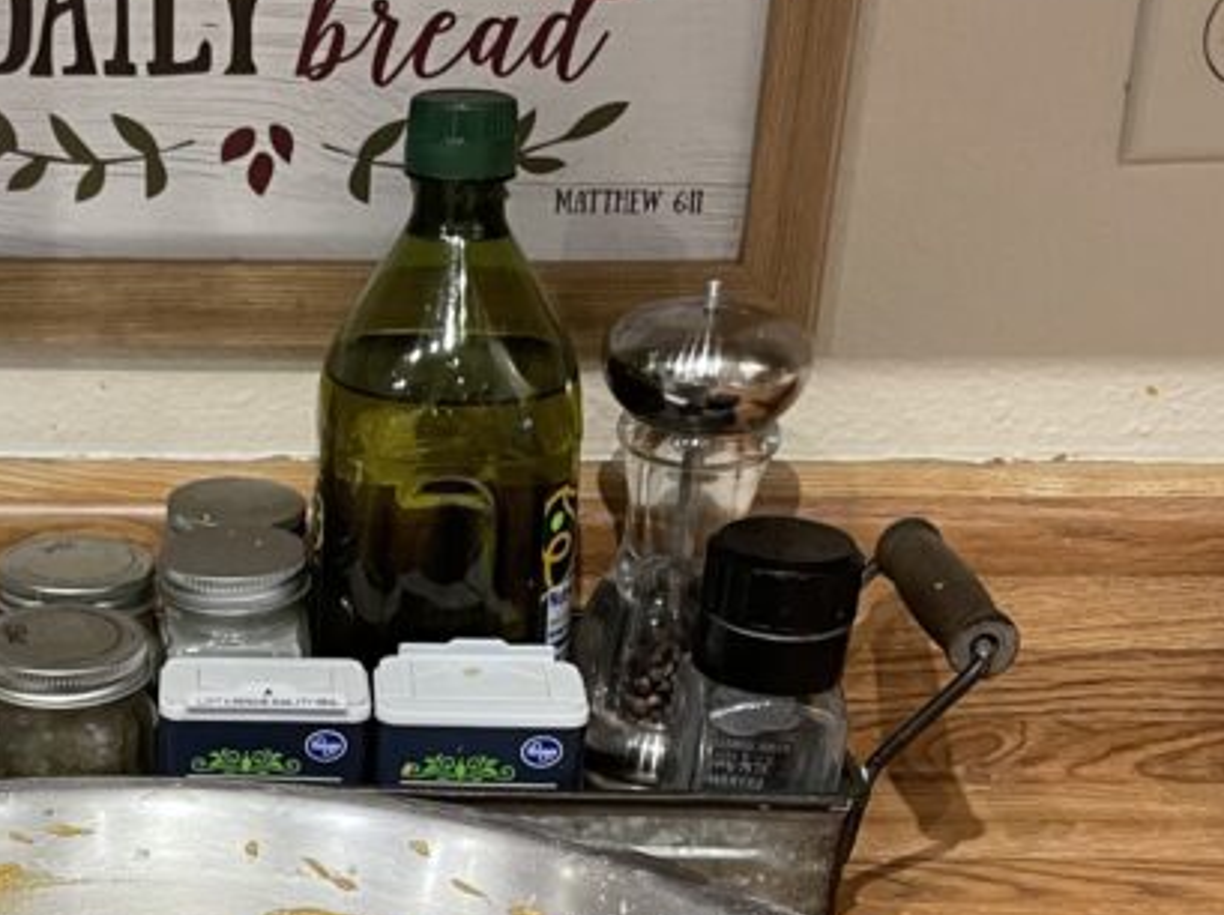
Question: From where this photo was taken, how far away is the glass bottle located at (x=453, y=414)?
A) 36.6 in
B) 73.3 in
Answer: A) 36.6 in

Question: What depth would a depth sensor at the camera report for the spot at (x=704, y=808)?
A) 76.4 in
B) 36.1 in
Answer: B) 36.1 in

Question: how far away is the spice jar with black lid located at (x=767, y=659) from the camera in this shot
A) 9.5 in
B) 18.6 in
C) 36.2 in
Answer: C) 36.2 in

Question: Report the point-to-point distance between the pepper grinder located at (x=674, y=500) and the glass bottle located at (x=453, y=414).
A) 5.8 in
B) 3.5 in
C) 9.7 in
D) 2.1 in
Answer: B) 3.5 in

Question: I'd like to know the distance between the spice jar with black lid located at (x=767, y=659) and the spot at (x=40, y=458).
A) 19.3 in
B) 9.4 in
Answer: B) 9.4 in

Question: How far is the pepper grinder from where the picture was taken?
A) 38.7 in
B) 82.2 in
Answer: A) 38.7 in

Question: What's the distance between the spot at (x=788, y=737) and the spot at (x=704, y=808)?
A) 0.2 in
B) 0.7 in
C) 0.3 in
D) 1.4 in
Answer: D) 1.4 in

